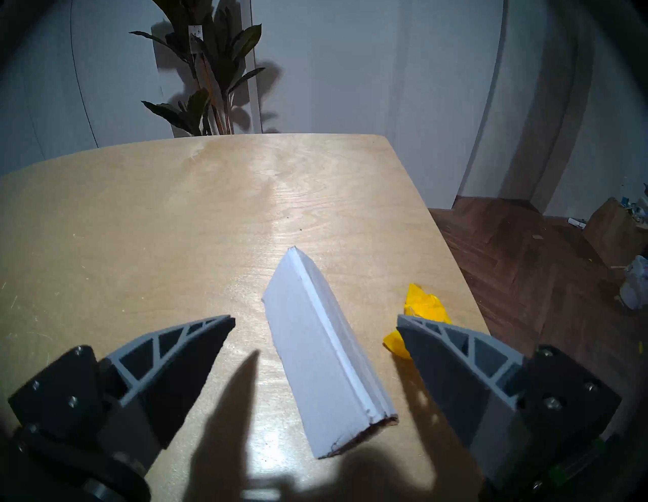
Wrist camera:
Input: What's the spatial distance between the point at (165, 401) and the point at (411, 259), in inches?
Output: About 7.6in.
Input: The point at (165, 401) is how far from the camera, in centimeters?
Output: About 6.2cm.
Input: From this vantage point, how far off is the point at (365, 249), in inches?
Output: About 8.5in.
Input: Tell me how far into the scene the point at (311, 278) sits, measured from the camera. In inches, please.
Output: About 4.9in.
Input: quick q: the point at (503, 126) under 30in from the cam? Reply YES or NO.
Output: NO.
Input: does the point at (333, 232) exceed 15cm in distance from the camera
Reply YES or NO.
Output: YES.
